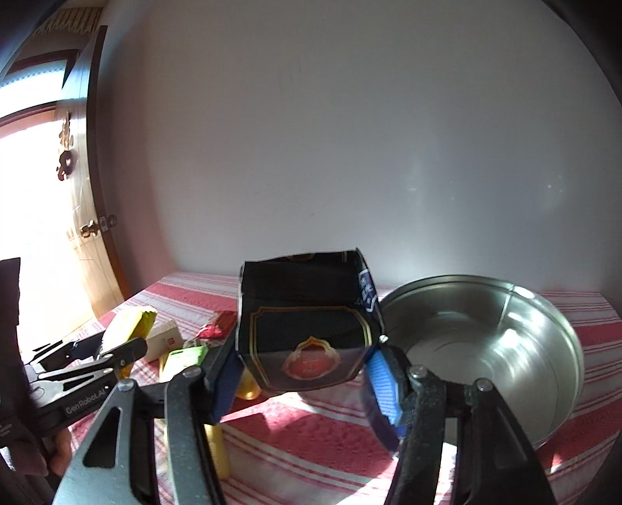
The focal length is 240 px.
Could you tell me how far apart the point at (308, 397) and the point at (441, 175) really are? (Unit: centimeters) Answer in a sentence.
Between the point at (308, 397) and the point at (441, 175), the distance is 34.8 centimeters.

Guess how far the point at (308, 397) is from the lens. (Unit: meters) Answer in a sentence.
Measured from the camera, the point at (308, 397) is 0.204 meters away.

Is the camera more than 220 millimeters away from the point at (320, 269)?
No.

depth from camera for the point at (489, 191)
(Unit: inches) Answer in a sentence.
The point at (489, 191) lies at roughly 10.7 inches from the camera.

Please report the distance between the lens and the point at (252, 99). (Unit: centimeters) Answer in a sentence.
The distance from the camera to the point at (252, 99) is 36.5 centimeters.

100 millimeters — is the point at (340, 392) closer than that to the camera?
No.

